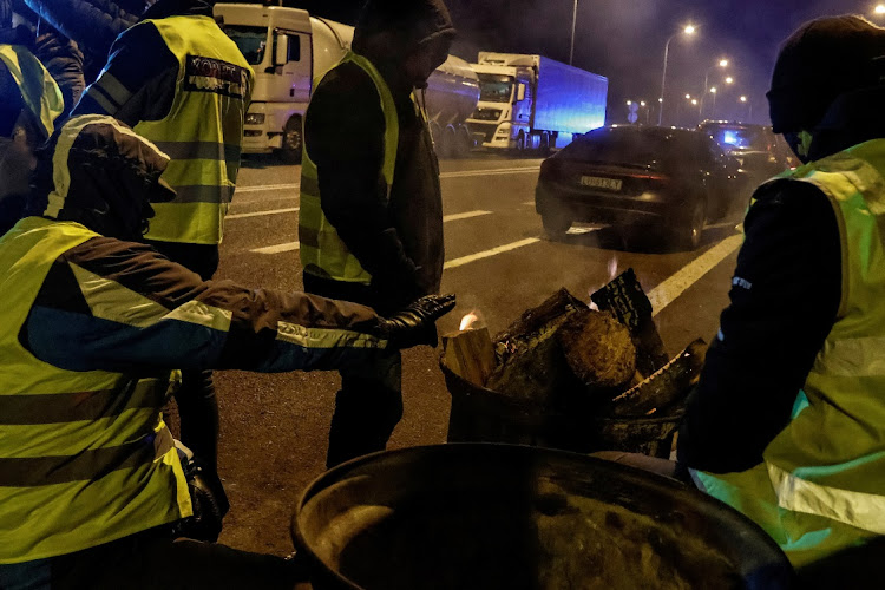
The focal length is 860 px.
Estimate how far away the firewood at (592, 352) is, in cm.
302.9
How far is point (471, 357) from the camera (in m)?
3.086
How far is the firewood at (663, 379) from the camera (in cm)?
293.4
